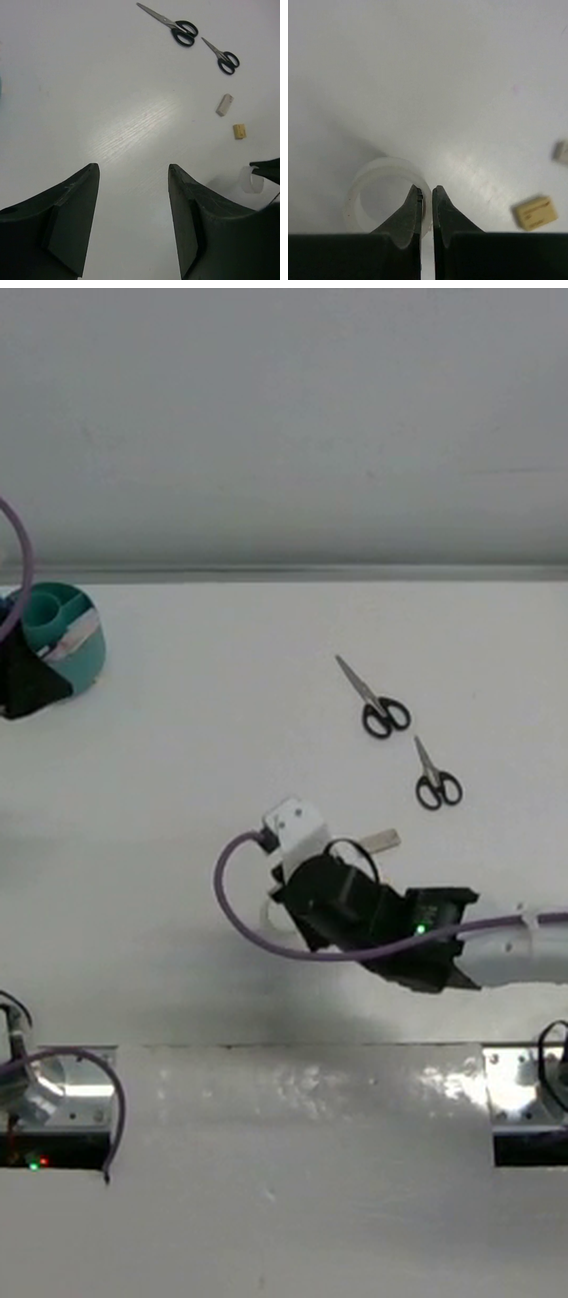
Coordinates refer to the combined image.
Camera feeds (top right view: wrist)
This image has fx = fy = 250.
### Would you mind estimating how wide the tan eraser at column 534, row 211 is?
2.4 cm

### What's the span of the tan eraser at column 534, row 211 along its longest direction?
3.5 cm

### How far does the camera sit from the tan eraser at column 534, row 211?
22.2 cm

